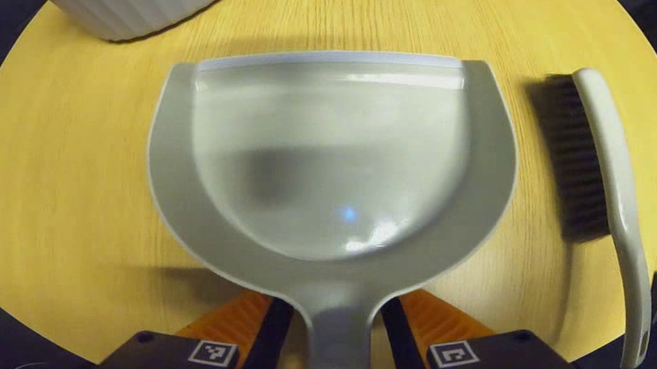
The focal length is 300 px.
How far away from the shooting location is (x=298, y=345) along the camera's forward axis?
0.160m

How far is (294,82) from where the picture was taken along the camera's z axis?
0.547 feet

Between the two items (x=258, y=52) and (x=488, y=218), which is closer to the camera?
(x=488, y=218)

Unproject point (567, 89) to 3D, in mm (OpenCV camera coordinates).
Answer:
(196, -88, 170)

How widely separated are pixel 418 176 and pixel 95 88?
0.297 metres

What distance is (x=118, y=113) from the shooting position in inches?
7.74

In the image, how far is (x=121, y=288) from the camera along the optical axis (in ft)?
0.565

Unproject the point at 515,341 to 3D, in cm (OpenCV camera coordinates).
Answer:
(6.3, 6.1, 7.0)

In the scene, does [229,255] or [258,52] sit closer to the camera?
[229,255]

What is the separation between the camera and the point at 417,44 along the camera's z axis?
0.658 ft

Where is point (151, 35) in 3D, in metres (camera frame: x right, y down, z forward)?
(-0.172, -0.162, 0.211)

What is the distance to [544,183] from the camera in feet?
0.585

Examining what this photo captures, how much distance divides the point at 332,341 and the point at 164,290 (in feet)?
0.446

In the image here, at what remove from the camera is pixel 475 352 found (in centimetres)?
7.1

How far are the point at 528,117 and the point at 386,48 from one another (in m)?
0.129

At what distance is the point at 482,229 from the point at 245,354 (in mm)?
123

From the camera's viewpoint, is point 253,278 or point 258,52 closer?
point 253,278

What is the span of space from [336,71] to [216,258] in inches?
5.34

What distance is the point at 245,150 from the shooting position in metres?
0.167

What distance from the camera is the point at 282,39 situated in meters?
0.205

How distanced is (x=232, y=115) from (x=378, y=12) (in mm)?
160
